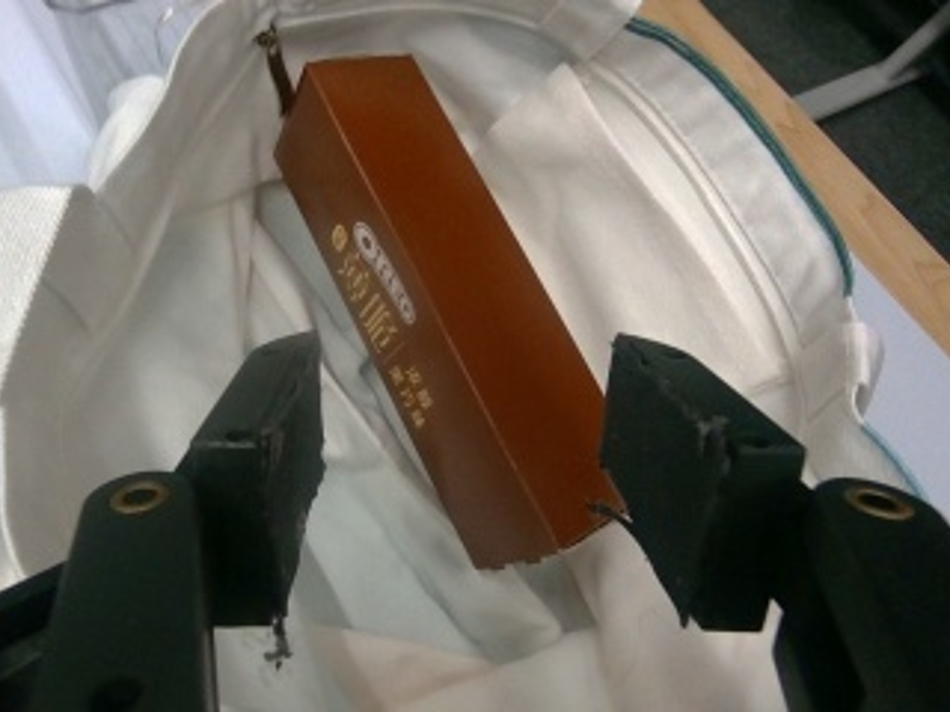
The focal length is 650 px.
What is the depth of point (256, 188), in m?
0.279
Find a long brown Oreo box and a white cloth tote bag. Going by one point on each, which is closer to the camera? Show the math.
Long brown Oreo box: at (491, 381), depth ≈ 20.6 cm
White cloth tote bag: at (84, 304), depth ≈ 15.9 cm
Comparison: 15.9 < 20.6
Answer: white cloth tote bag
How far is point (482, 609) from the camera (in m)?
0.239
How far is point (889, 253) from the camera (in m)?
0.396
